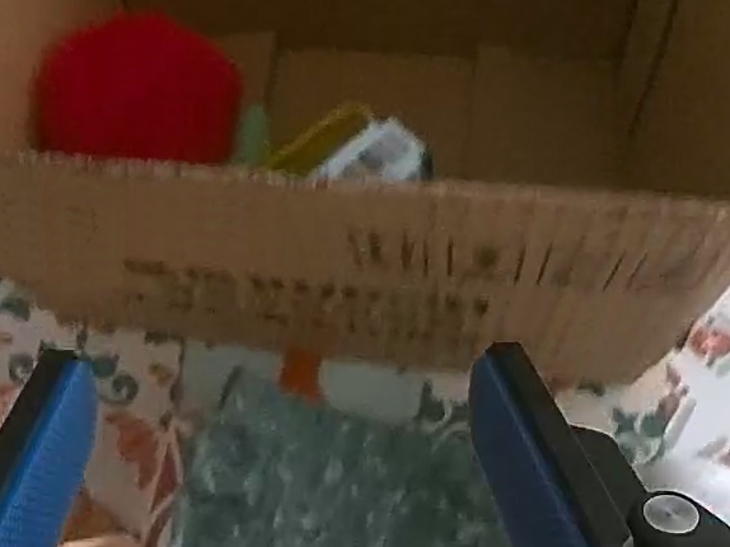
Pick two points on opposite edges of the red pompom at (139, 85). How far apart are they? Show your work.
True size ~ 7.6 cm
Edges: (37, 80), (242, 92)
Apparent size = sqrt((242 - 37)**2 + (92 - 80)**2) = 205 px
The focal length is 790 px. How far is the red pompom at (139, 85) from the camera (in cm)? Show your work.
Distance from the camera = focal length * true size / apparent size = 790 * 7.6 / 205 = 29.3 cm
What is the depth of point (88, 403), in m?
0.114
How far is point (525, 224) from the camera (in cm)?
14.9
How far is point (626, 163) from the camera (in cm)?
29.2
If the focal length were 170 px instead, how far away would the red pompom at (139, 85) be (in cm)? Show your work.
Distance from the camera = focal length * true size / apparent size = 170 * 7.6 / 205 = 6.3 cm
